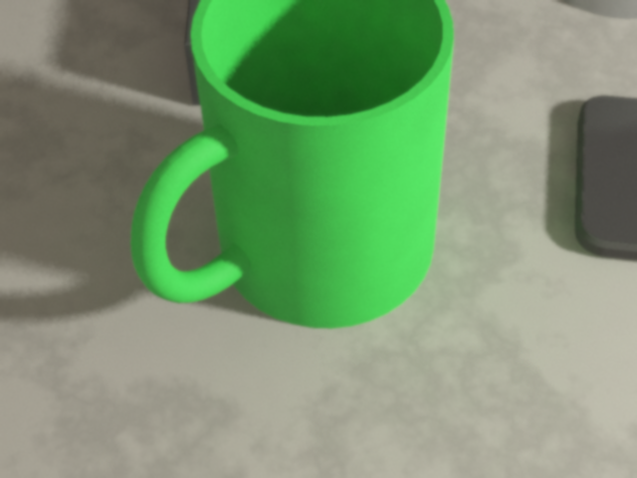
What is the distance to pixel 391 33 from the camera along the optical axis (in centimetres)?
38.0

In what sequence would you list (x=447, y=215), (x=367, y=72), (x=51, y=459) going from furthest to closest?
1. (x=447, y=215)
2. (x=367, y=72)
3. (x=51, y=459)

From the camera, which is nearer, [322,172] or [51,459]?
[322,172]

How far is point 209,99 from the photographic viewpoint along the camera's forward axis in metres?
0.338

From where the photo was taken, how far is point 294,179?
0.340 m

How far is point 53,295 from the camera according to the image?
41.0 cm

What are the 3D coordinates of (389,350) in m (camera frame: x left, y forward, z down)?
(-0.023, 0.394, 0.036)

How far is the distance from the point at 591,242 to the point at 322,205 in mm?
111

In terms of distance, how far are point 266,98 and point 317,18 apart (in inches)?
1.38

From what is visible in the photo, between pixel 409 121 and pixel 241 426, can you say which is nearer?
pixel 409 121

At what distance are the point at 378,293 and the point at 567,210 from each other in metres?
0.083

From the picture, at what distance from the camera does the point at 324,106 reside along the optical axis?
0.418 meters

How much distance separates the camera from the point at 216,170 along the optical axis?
36.5 centimetres

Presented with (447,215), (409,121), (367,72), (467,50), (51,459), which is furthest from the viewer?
(467,50)

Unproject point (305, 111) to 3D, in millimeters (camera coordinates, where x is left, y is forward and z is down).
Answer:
(5, 419, -44)

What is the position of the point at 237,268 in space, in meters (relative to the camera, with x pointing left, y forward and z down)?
(0.026, 0.383, 0.009)

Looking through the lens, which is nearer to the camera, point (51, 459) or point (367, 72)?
point (51, 459)

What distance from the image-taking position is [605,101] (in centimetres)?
44.7

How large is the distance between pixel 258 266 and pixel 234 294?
0.029m

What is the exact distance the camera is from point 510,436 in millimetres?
374

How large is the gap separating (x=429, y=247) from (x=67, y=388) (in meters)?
0.126

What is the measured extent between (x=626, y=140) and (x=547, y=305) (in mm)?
74

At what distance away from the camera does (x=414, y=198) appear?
363 mm
